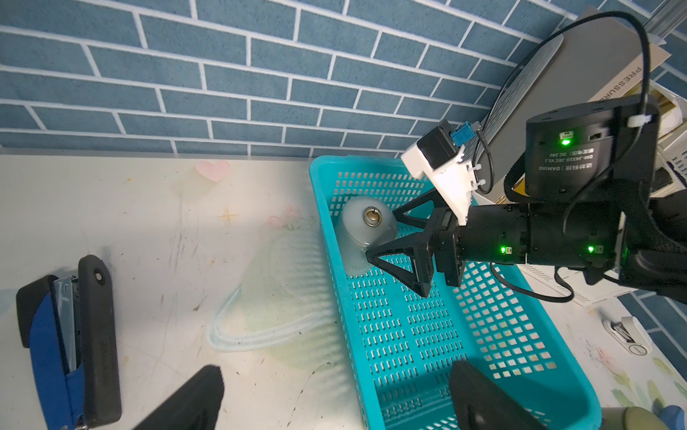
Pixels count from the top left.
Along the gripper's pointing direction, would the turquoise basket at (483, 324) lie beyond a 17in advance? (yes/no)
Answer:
No
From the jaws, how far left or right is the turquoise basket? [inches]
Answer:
8.3in to the right
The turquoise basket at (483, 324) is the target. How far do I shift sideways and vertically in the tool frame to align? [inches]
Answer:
8.3in to the right, then 7.0in down
